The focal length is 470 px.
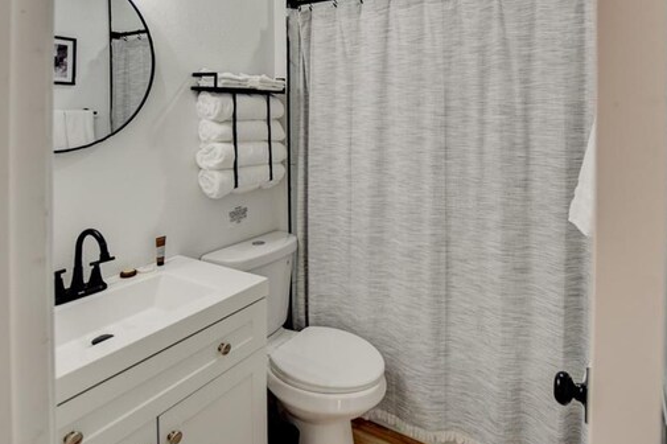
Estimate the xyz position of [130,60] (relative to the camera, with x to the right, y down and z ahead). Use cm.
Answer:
(-70, -55, 160)

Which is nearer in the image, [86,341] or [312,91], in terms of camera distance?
[86,341]

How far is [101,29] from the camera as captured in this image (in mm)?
1499

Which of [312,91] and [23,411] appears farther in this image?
[312,91]

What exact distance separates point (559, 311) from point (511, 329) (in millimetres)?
196

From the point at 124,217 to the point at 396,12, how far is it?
4.24 feet

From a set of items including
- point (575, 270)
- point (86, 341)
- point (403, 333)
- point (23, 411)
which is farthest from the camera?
point (403, 333)

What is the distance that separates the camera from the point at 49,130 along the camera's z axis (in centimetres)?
42

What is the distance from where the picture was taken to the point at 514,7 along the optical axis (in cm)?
163

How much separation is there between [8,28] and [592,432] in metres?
0.53

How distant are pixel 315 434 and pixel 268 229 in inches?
37.0

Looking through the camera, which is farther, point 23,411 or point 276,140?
point 276,140

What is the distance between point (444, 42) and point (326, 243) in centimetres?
98

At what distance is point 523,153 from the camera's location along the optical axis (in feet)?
5.49

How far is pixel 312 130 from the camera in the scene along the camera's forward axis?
82.9 inches

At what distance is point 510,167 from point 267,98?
1.03 m

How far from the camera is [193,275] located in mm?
1613

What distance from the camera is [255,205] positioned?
2.18 m

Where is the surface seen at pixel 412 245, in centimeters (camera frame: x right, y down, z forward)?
(33, 9, 192)

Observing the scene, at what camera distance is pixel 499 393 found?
1.82 meters

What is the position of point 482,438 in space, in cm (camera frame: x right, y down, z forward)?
(60, 88, 190)

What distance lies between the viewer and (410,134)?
187 centimetres

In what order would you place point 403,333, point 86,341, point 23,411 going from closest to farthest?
1. point 23,411
2. point 86,341
3. point 403,333
